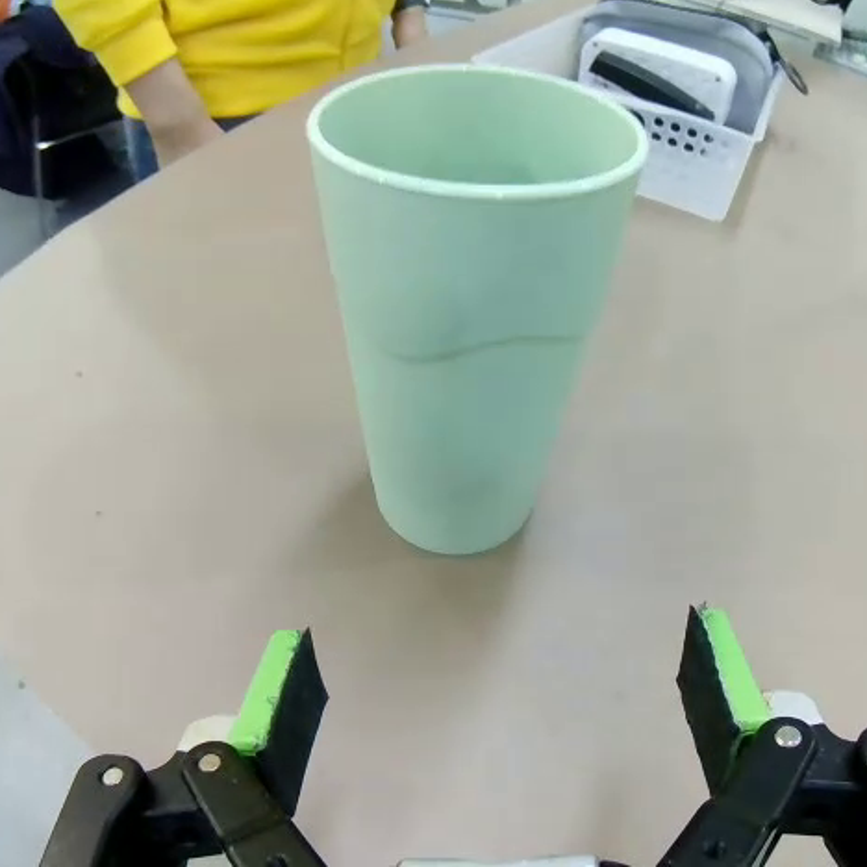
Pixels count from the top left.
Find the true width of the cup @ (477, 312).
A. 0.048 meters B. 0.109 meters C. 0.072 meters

C

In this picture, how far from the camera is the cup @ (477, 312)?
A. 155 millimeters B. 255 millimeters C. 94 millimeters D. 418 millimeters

A

